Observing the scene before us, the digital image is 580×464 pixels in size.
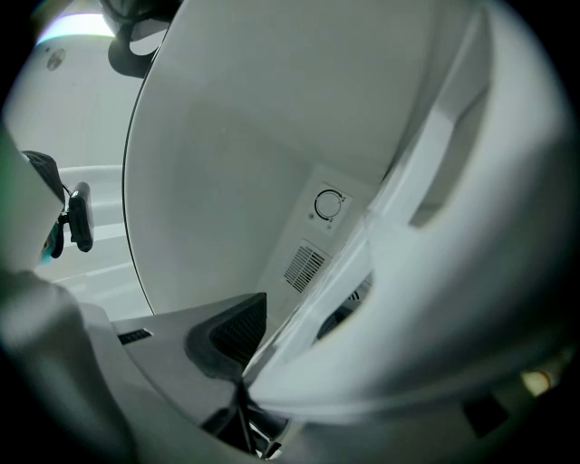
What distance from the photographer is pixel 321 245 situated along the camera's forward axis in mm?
217

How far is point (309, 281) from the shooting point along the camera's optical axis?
0.762 feet

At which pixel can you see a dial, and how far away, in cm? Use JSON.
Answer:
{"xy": [328, 206], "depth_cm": 20.2}

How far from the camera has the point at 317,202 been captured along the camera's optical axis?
210 millimetres

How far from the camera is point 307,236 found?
0.741ft

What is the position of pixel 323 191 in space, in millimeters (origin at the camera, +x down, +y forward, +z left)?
(-58, 203, -50)

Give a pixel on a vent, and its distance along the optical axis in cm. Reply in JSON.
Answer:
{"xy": [305, 265], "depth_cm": 23.3}

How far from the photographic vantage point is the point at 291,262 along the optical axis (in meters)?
0.246

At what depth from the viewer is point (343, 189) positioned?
0.188m

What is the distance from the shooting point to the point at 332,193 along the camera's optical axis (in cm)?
19.7

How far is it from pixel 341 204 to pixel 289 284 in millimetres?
173

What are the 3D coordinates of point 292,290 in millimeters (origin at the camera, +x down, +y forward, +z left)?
(119, 252, -3)

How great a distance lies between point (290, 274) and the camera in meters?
0.250
